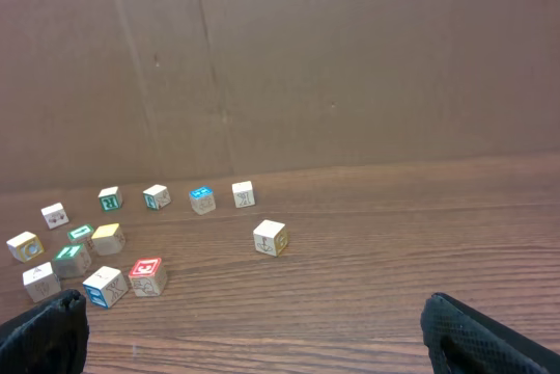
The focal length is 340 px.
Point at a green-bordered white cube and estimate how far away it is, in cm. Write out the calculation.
Location: (71, 263)
Edges: (66, 245), (76, 277)
Size in the image = √((76 - 66)² + (277 - 245)²) = 34 px
Real size ≈ 4.3 cm
Distance = focal length × real size / size in the image = 340 × 4.3 / 34 = 43.0 cm
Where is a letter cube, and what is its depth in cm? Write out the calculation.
Location: (105, 286)
Edges: (95, 273), (116, 300)
Size in the image = √((116 - 95)² + (300 - 273)²) = 34 px
Real size ≈ 3.8 cm
Distance = focal length × real size / size in the image = 340 × 3.8 / 34 = 38.0 cm
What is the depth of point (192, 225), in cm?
50.0
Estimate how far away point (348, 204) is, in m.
0.49
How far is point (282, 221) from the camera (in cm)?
47.5
